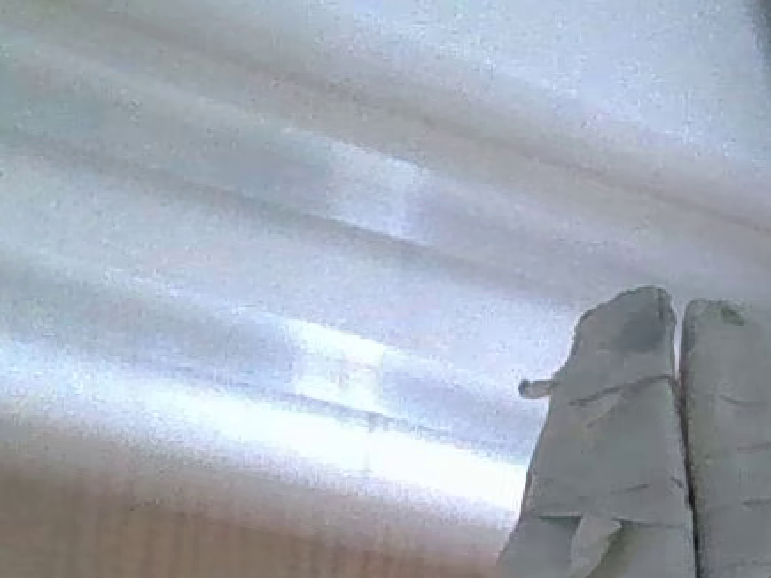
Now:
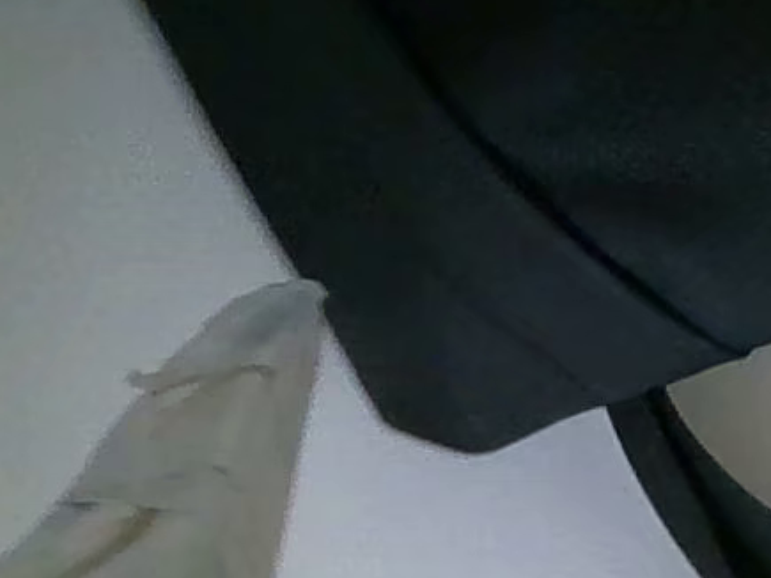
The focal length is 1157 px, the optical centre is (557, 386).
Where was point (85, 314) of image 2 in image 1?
out of view
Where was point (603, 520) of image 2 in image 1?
out of view
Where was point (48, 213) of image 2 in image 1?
out of view
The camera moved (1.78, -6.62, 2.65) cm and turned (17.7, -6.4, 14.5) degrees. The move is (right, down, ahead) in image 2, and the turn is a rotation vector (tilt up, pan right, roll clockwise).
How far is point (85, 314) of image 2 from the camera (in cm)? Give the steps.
Same point in image 1: out of view, so can't triangulate
Depth by eye ≈ 22.1 cm
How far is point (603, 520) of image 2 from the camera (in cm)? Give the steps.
Same point in image 1: out of view, so can't triangulate
Depth by eye ≈ 23.2 cm
